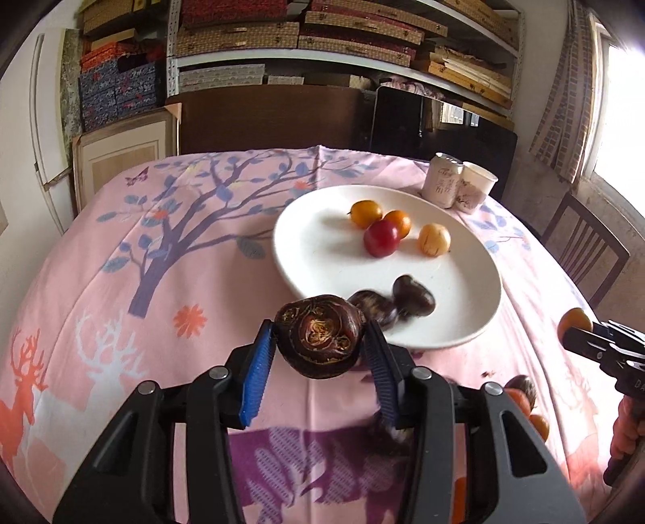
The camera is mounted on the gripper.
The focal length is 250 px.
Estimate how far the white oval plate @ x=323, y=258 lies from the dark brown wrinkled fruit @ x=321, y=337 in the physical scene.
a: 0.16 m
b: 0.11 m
a
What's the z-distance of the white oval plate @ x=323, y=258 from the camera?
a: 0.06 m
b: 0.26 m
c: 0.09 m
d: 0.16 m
b
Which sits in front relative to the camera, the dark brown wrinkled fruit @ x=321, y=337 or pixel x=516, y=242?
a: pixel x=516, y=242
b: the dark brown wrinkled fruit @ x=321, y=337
b
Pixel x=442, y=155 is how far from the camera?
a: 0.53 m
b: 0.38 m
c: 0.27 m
b
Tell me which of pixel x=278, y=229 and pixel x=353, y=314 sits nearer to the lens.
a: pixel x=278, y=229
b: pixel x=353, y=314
b
